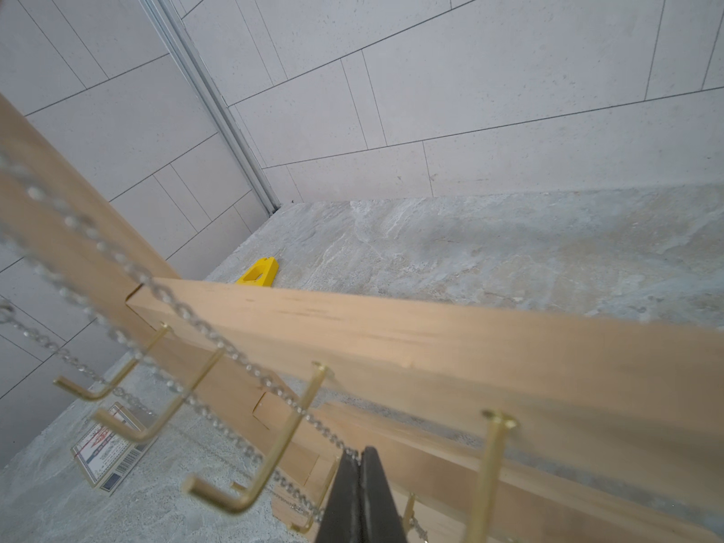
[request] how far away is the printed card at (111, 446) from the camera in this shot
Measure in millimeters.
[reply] 313 millimeters
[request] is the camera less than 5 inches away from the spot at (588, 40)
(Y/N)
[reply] N
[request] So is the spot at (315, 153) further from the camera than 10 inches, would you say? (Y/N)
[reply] Y
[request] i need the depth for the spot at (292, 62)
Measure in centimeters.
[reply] 48.7 centimeters
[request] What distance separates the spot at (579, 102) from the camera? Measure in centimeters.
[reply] 33.6 centimeters
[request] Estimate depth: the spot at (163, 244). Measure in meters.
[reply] 0.579 meters
